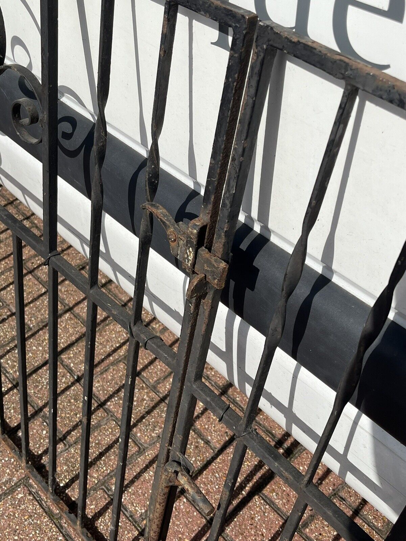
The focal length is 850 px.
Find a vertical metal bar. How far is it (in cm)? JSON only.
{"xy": [198, 286], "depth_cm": 110.7}
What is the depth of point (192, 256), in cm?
110.3
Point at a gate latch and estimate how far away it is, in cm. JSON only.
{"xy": [191, 246], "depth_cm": 109.9}
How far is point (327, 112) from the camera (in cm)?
116.1
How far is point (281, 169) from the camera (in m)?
1.256
